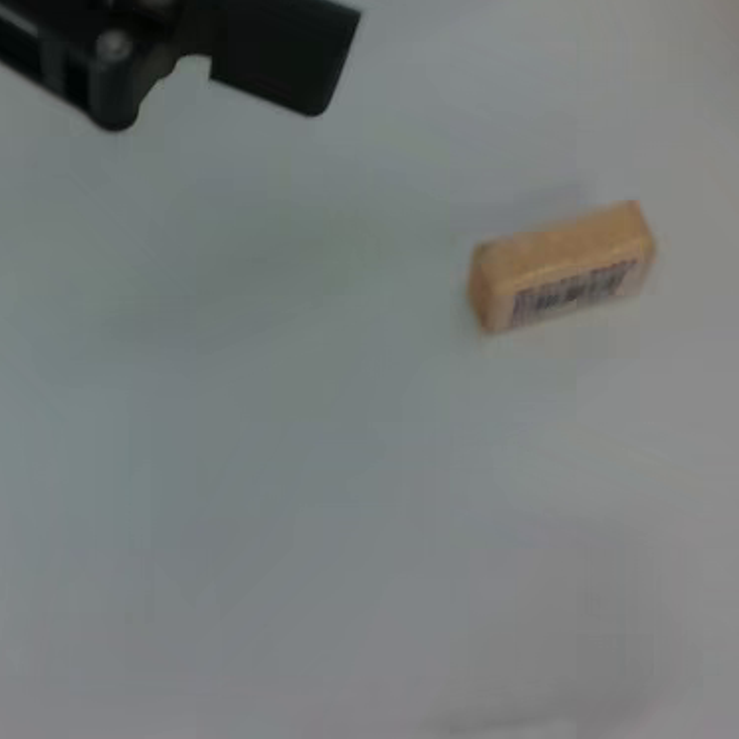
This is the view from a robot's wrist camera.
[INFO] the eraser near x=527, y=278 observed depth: 22.4 cm
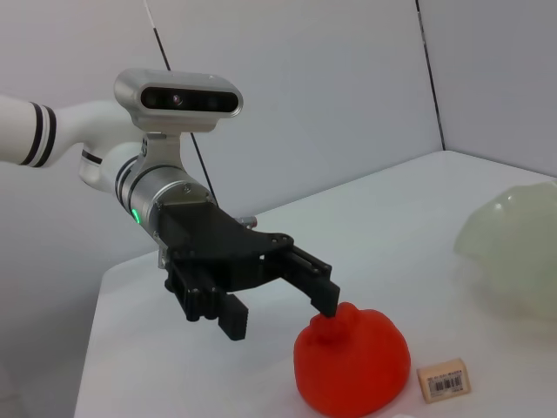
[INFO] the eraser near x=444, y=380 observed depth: 35.5 cm
